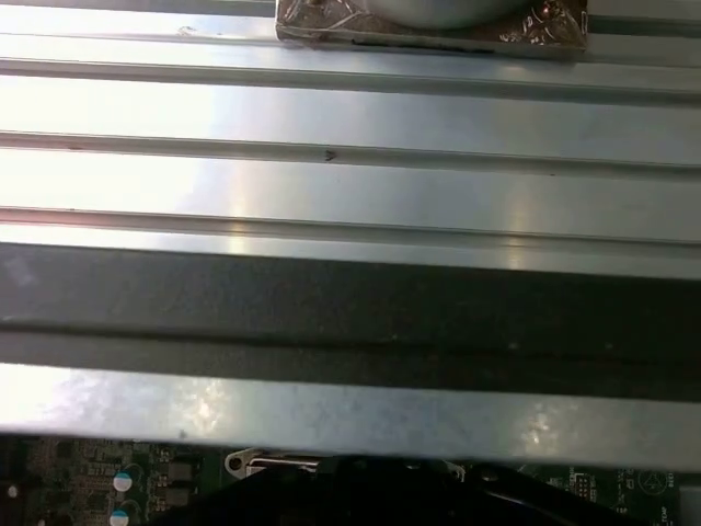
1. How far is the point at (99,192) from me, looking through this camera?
22.0 cm.
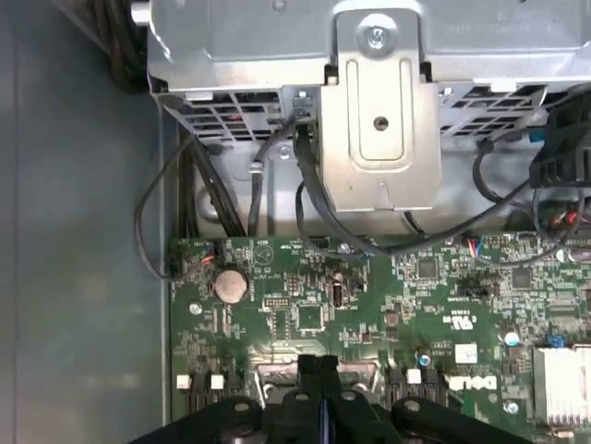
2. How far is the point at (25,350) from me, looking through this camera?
11.0 cm.
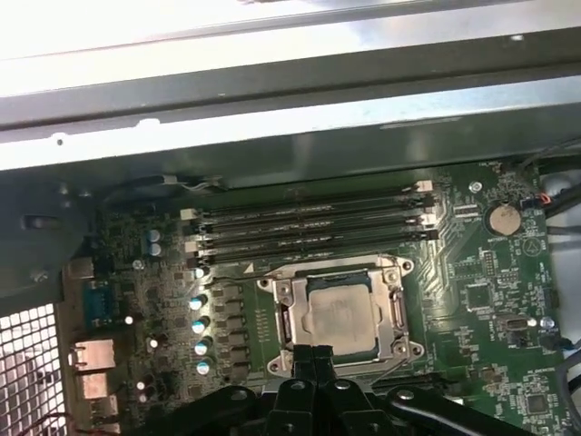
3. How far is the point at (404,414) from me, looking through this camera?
10.3 cm.
